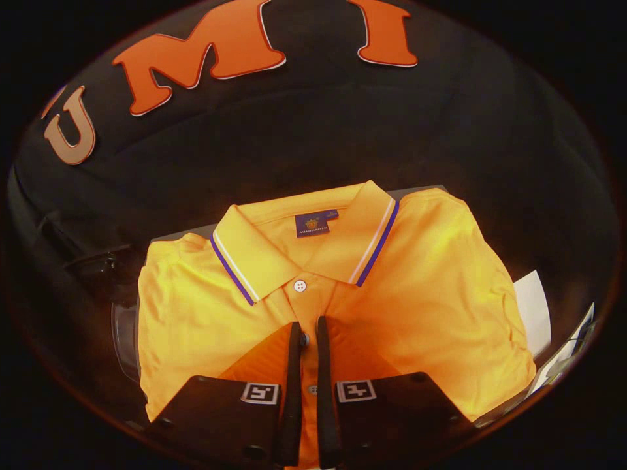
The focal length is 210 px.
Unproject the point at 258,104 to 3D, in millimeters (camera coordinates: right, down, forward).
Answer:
(-127, -359, 409)

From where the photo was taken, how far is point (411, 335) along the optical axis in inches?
5.06

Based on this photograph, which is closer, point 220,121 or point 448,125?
point 220,121

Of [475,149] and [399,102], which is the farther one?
[475,149]

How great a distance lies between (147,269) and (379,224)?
0.911 feet

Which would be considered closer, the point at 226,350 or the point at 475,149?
the point at 226,350

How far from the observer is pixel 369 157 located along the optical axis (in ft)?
1.949

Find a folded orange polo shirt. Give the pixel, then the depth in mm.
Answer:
[336, 307], 154 mm

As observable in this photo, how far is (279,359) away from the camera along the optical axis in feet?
0.298

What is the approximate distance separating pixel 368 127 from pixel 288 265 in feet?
1.709

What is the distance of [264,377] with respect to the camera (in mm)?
73

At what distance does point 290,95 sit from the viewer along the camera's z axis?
0.402m

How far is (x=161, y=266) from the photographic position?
0.211m

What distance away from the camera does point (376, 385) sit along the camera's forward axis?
58 mm

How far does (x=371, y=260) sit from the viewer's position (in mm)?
169

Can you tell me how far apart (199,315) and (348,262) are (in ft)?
0.486

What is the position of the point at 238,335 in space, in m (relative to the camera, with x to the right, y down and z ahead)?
(-0.062, 0.096, 0.152)

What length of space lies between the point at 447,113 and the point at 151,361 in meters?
0.890

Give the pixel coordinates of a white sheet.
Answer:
(532, 310)
